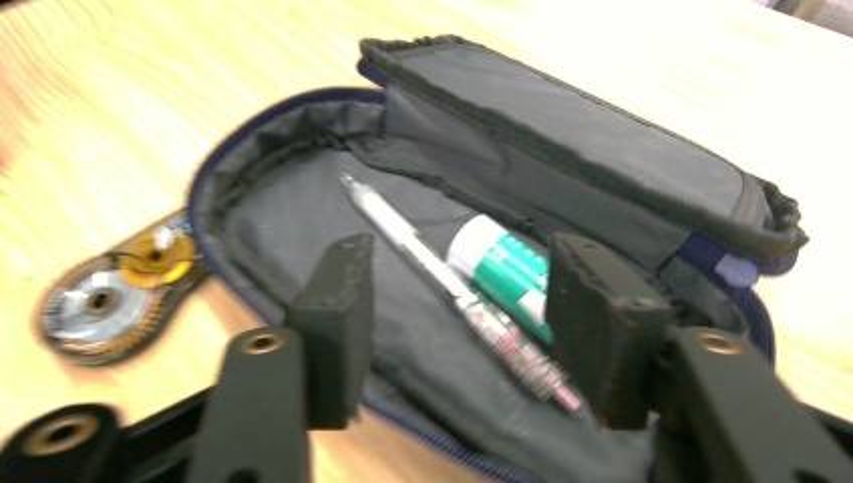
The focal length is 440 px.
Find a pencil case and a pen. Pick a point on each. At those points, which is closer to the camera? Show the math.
Pencil case: pixel (475, 137), depth ≈ 19.9 cm
Pen: pixel (540, 377), depth ≈ 16.5 cm
Depths: 16.5 < 19.9
Closer to the camera: pen
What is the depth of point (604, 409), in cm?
7.5
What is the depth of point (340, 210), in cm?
21.0
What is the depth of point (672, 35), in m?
0.305
